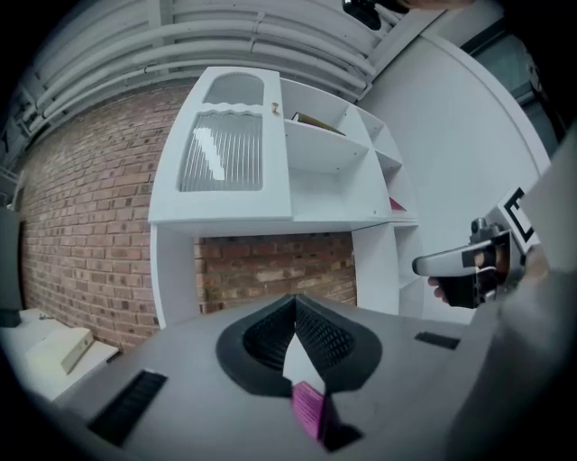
Question: closer one? the spot at pixel (279, 167) / the spot at pixel (347, 211)
Answer: It looks like the spot at pixel (279, 167) is nearer.

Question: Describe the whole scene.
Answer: A wide, fisheye view looks past a gripper's dark jaws, which hold something with white and purple parts, toward a white cabinet with a ribbed glass door and open shelves. Behind it is a brick wall, with white pipes running along the ceiling. On the right, another handheld device with a black-and-white marker is partly visible.

Question: Which has the larger distance to the camera, the spot at pixel (390, 300) or the spot at pixel (233, 119)?
Answer: The farther one is the spot at pixel (390, 300).

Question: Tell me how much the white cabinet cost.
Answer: I can't tell what the white cabinet cost from this photo.

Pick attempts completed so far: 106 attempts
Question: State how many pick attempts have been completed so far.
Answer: So far, 106 pick attempts have been completed.

